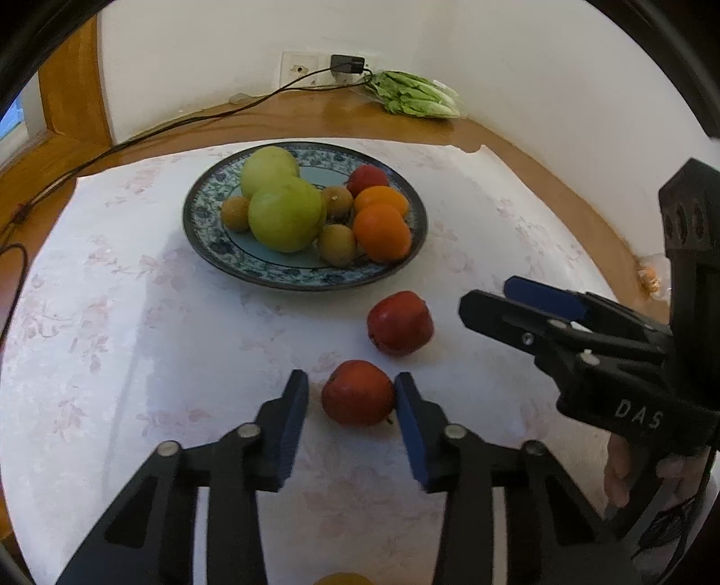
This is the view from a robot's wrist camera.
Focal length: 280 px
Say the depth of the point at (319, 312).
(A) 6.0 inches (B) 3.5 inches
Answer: A
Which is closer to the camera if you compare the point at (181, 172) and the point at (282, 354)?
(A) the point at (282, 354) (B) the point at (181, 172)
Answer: A
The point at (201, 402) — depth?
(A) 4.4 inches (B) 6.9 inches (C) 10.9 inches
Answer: A
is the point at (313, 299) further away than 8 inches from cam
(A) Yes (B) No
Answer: B
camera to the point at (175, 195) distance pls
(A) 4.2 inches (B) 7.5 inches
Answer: B
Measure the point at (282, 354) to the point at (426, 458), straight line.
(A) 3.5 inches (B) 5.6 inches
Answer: A
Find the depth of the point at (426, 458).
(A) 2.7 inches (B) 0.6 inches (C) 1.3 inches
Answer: A
